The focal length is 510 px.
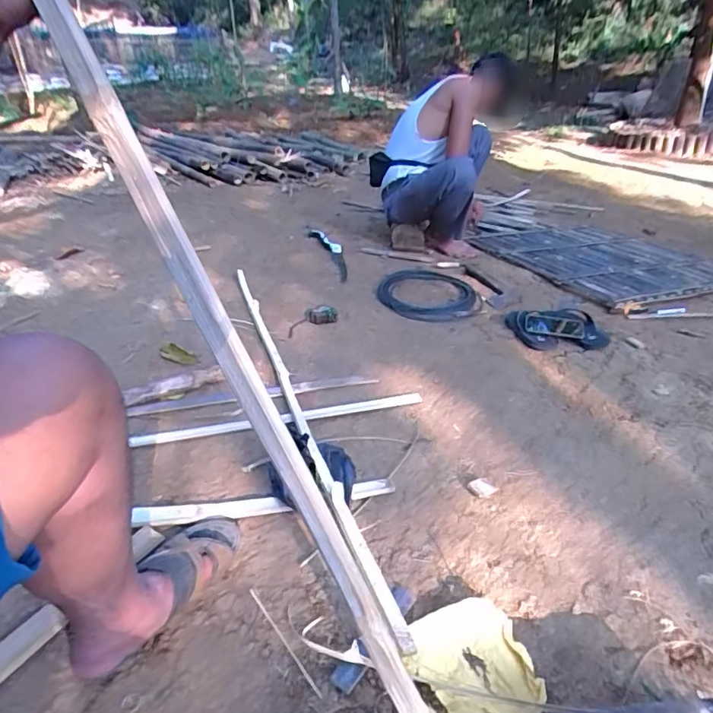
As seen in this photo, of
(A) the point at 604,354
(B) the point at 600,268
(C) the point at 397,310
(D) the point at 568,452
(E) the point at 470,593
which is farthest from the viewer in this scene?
(B) the point at 600,268

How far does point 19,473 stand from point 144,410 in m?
0.787

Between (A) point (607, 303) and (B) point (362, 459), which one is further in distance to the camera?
(A) point (607, 303)

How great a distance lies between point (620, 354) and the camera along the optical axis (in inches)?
54.66

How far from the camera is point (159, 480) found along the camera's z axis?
3.318 ft

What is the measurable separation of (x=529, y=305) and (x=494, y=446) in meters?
0.891

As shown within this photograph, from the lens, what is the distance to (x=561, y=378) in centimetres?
131.2

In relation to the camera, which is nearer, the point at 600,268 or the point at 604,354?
the point at 604,354

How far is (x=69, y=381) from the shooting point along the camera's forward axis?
43.4 cm

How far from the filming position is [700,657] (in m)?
0.682

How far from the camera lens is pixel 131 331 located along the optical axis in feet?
5.103

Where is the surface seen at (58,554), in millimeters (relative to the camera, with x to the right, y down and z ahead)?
(-289, 192, 494)

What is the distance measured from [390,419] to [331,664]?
22.57 inches

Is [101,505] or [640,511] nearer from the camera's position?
[101,505]

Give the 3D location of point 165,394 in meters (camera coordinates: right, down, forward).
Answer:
(-0.452, 0.091, 1.205)

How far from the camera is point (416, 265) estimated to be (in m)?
2.049

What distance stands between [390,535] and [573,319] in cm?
95.2

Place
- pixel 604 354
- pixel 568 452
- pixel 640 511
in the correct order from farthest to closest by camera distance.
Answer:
pixel 604 354, pixel 568 452, pixel 640 511

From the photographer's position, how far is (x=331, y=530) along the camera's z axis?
0.395 metres

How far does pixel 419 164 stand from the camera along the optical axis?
6.479 ft

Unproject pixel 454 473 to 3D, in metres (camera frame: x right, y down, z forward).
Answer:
(0.193, 0.231, 1.001)

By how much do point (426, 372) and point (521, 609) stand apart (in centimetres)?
66.9

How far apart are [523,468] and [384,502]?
291 millimetres
